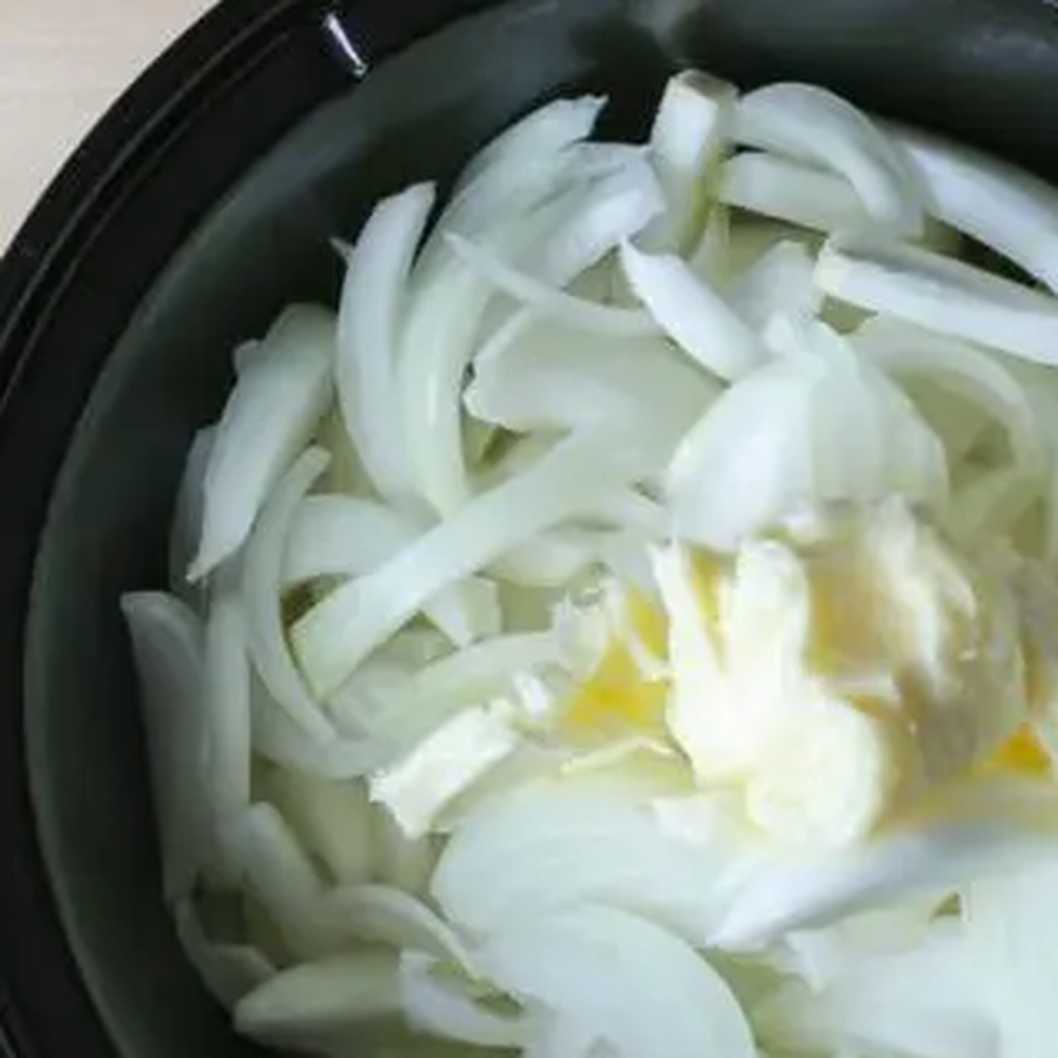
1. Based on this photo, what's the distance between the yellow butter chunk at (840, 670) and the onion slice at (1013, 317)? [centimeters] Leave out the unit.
7.1
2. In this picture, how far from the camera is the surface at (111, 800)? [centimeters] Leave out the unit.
67.9
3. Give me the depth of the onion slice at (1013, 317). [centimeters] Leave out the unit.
67.9
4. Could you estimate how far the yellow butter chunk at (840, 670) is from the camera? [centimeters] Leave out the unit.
64.2
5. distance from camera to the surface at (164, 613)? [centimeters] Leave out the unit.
68.4
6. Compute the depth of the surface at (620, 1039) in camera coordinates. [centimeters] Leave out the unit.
67.8
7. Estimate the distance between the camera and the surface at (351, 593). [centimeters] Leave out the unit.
68.3
